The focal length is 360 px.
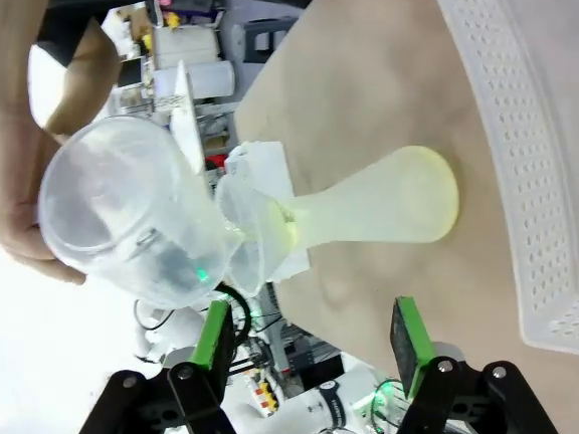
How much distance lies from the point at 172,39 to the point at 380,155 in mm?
3484

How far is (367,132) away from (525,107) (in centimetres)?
25.2

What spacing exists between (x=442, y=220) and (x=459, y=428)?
1.676 ft

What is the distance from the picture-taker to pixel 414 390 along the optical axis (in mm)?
99

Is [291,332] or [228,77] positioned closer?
[291,332]

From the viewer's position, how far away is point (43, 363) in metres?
3.195

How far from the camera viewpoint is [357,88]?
452 millimetres

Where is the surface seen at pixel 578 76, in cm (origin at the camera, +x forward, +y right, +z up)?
(19.1, 21.0, 10.3)

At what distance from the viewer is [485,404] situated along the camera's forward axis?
0.085 m

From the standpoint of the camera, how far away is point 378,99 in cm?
41.8

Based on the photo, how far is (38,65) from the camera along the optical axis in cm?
321.5

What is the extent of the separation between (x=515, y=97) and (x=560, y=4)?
9.1cm

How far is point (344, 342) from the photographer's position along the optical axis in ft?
2.171

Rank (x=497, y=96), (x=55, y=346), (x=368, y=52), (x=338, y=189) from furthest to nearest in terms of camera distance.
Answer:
(x=55, y=346) > (x=368, y=52) > (x=338, y=189) > (x=497, y=96)

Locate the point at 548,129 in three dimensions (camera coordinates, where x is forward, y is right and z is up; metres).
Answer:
(0.223, 0.198, 0.068)

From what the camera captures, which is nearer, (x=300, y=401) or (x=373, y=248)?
(x=373, y=248)

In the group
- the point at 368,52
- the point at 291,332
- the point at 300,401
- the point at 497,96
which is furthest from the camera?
the point at 291,332

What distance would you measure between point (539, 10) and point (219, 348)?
30.9 centimetres

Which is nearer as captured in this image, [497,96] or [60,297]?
[497,96]

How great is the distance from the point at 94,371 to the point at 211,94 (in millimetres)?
3303

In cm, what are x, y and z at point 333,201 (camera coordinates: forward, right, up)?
(30.7, 3.7, 1.3)

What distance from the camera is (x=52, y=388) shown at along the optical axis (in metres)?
3.210

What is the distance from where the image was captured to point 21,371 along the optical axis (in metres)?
3.055
